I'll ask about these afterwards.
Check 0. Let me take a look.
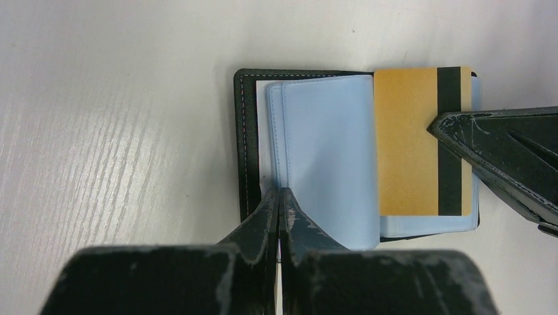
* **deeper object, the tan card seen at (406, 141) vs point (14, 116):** the tan card seen at (406, 141)
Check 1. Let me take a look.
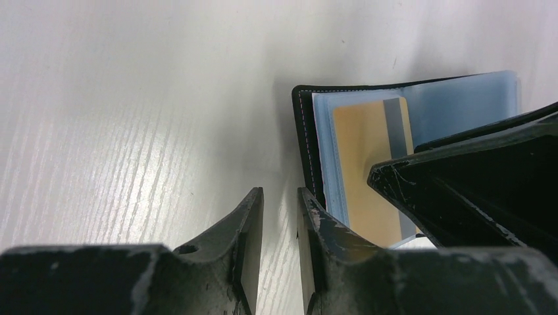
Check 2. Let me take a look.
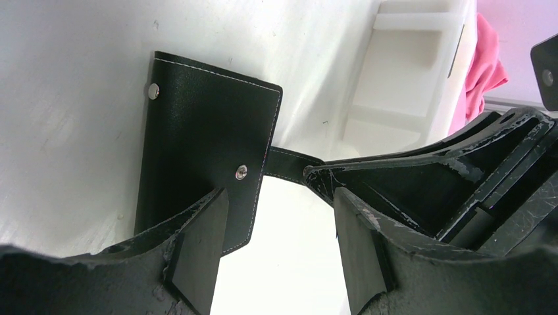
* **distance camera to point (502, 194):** 13 cm
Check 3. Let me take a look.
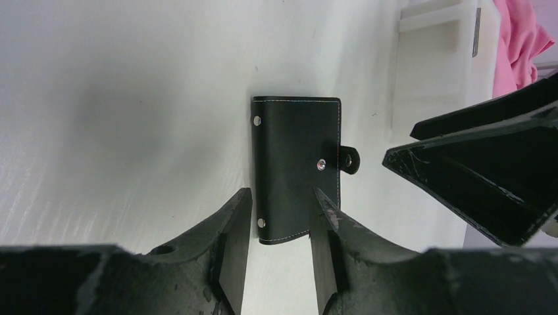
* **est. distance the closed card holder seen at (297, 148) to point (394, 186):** 21 cm
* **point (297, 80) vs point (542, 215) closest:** point (542, 215)
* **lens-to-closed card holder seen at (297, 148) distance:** 21 cm
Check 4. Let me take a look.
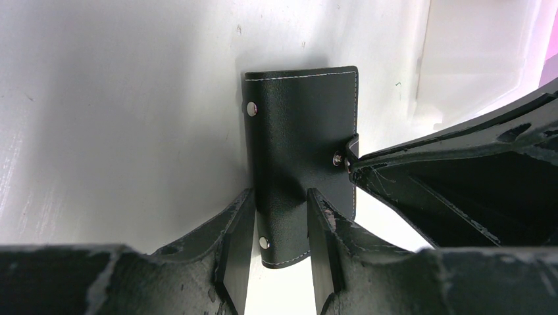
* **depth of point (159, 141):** 12 cm
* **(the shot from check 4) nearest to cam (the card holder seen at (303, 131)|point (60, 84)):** point (60, 84)
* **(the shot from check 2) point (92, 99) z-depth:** 11 cm
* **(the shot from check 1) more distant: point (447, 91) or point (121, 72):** point (447, 91)
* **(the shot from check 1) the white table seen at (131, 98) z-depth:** 15 cm
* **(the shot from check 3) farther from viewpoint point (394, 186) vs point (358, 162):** point (394, 186)
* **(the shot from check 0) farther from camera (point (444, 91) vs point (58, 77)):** point (444, 91)
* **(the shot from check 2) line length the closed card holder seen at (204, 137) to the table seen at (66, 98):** 5 cm
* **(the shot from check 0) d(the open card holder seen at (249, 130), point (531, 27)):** 23 cm
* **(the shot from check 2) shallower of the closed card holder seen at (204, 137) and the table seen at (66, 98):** the table
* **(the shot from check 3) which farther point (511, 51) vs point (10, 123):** point (511, 51)
